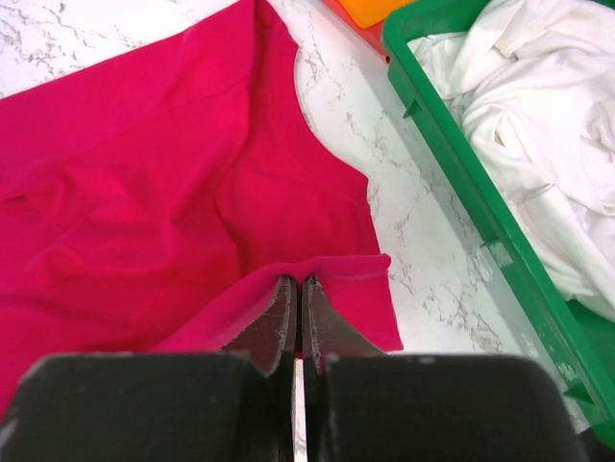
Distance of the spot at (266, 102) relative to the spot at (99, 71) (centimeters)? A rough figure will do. Approx. 16 centimeters.
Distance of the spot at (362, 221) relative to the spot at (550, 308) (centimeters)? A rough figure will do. Approx. 14 centimeters.
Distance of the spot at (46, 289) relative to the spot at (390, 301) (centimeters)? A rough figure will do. Approx. 28 centimeters.
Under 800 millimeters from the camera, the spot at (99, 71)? Yep.
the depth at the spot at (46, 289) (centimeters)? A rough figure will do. Approx. 30 centimeters.
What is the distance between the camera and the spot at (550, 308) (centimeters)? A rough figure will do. Approx. 24 centimeters.
